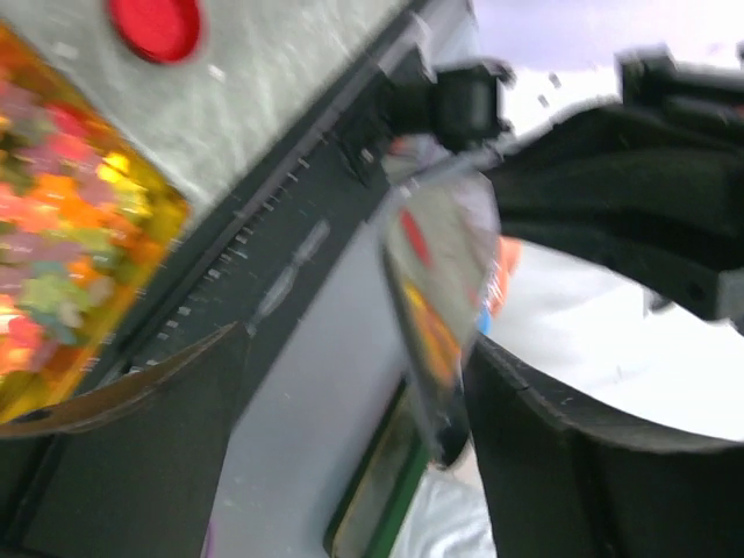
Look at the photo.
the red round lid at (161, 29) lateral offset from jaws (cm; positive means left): 13.9
